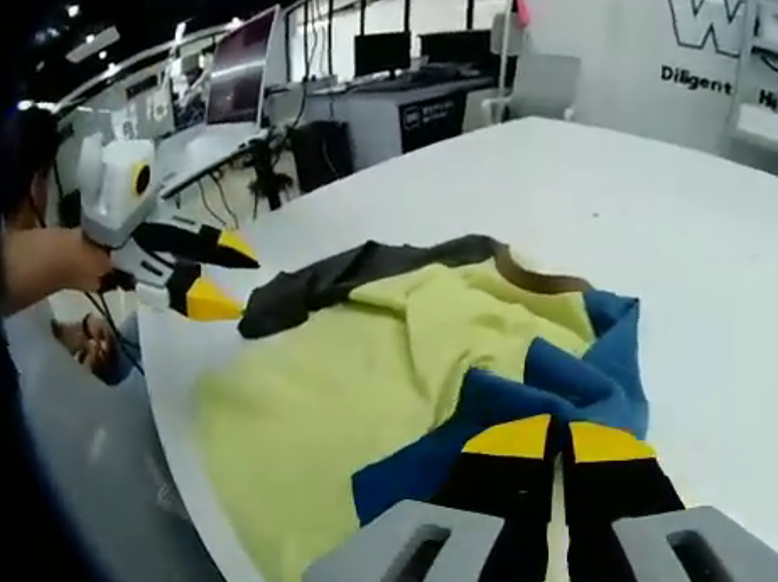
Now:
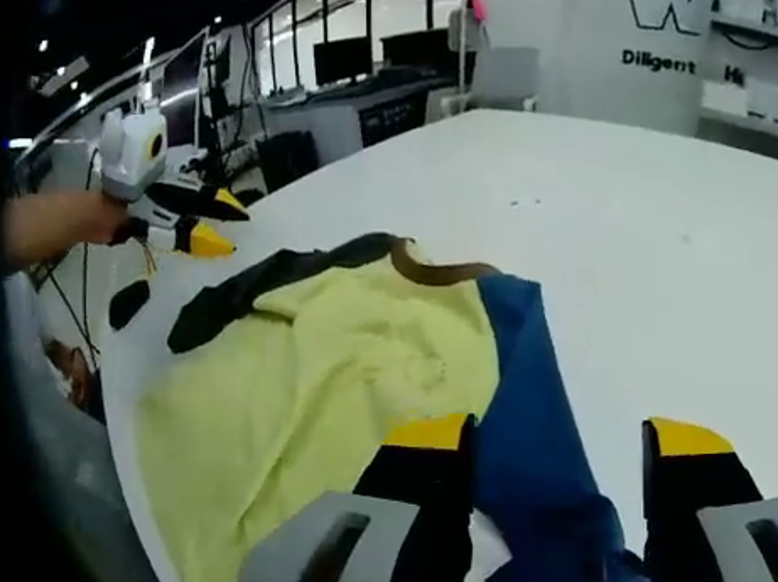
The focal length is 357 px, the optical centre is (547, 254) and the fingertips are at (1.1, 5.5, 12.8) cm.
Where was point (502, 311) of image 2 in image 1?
[605, 324]
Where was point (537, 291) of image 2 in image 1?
[636, 307]
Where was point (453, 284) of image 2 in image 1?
[558, 293]
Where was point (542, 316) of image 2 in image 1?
[635, 331]
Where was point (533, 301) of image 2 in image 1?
[632, 317]
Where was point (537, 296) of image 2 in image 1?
[636, 312]
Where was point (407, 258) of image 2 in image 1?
[512, 264]
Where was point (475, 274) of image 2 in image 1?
[577, 286]
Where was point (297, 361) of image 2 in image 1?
[410, 356]
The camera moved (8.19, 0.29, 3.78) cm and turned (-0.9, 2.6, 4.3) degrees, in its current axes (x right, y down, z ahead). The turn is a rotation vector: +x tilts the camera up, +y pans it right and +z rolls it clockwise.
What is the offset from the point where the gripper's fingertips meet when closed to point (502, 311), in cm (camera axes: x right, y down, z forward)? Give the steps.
Match in image 1: (605, 324)
Lens distortion: small
Without the rotation = (605, 324) rotated by (0.9, -2.6, -4.3) degrees = (593, 314)
Shift in x = 593 - 502 = 91 px
Pixels from centre = 593 - 547 = 46 px
Depth = (focal length * move right - pixels from centre * move ahead) / shift = (357 * 8.19 - 46 * 3.78) / 91 = (2923.83 - 173.88) / 91 = 2749.95 / 91 = 30.2 cm
Right of the camera = (x - centre x) * depth / focal length = (502 - 547) * 30.2 / 357 = -3.8 cm
Down from the camera = (y - centre y) * depth / focal length = (311 - 254) * 30.2 / 357 = 4.8 cm
From the fingertips = (right, down, depth) - fingertips = (-3.8, 4.8, 30.2) - (1.1, 5.5, 12.8) = (-4.9, -0.7, 17.4) cm
Between the fingers? no
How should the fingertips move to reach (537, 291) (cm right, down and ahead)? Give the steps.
Match in image 1: (636, 307)
Lens distortion: small
Without the rotation = (636, 307) rotated by (0.9, -2.6, -4.3) degrees = (622, 295)
Shift in x = 622 - 537 = 85 px
Pixels from centre = 622 - 547 = 75 px
Depth = (focal length * move right - pixels from centre * move ahead) / shift = (357 * 8.19 - 75 * 3.78) / 85 = (2923.83 - 283.5) / 85 = 2640.33 / 85 = 31.1 cm
Right of the camera = (x - centre x) * depth / focal length = (537 - 547) * 31.1 / 357 = -0.9 cm
Down from the camera = (y - centre y) * depth / focal length = (291 - 254) * 31.1 / 357 = 3.2 cm
From the fingertips = (right, down, depth) - fingertips = (-0.9, 3.2, 31.1) - (1.1, 5.5, 12.8) = (-2.0, -2.3, 18.3) cm
Between the fingers? no
